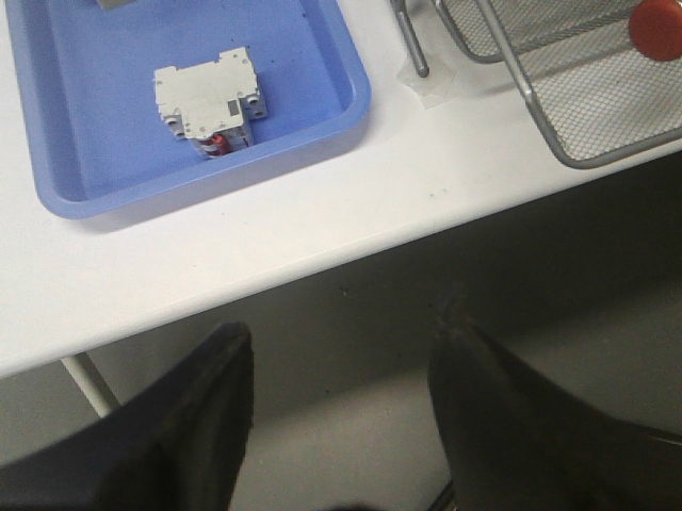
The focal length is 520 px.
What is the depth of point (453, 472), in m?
0.105
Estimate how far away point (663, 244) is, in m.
1.137
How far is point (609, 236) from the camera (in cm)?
115.4
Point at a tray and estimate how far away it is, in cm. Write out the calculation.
Pixel: (104, 153)
Endpoints: (24, 112), (358, 56)
Size in the image = √((358 - 24)² + (112 - 56)²) = 339 px
Actual size ≈ 26.2 cm
Distance from the camera = focal length × actual size / size in the image = 520 × 26.2 / 339 = 40.2 cm
